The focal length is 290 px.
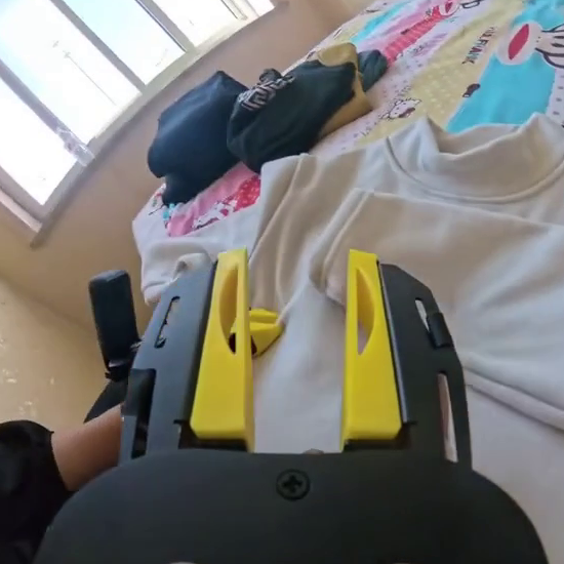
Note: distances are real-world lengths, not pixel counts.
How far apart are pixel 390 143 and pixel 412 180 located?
0.074 meters

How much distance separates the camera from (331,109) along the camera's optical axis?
412mm

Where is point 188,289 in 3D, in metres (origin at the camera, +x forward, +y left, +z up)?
(0.096, 0.032, -0.003)

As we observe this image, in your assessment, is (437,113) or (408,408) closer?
(408,408)

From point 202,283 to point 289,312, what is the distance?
15.2 cm

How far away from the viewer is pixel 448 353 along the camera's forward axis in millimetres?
74

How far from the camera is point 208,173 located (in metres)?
0.628

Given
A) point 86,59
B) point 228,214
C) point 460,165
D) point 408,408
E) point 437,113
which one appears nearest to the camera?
point 408,408

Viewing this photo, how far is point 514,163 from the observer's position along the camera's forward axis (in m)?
0.177

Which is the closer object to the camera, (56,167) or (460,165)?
(460,165)

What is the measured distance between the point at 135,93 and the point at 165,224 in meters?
1.135

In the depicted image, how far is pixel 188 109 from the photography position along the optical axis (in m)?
0.614

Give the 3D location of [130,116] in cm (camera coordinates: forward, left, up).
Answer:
(114.7, 74.5, 78.9)

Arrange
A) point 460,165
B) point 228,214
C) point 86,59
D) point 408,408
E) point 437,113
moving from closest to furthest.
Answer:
1. point 408,408
2. point 460,165
3. point 437,113
4. point 228,214
5. point 86,59

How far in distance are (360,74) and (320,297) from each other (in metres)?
0.438

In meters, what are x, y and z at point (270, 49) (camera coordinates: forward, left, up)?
(1.243, 0.076, 1.244)

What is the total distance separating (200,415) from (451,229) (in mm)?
202

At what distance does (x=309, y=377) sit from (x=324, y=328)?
39 millimetres

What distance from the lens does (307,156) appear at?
1.039 ft

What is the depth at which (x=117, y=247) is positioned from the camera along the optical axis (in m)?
1.343

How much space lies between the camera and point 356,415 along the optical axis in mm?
63

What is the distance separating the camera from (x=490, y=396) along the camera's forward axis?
12.4 centimetres

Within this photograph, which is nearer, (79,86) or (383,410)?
(383,410)
